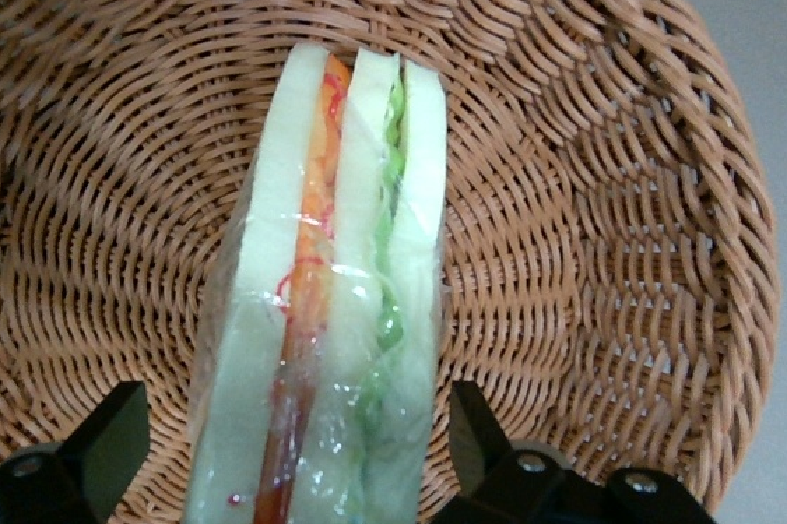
Prompt: Estimate how far the sandwich at x=327, y=345 sits to the left or right of the gripper tips.
Response: 7 millimetres to the right

Prompt: How much higher or lower than the tool line is the sandwich at x=327, y=345, as seen by the wrist camera?
Response: 36 millimetres up

Prompt: I want to know how far the sandwich at x=327, y=345 is from the camera.
Response: about 111 millimetres

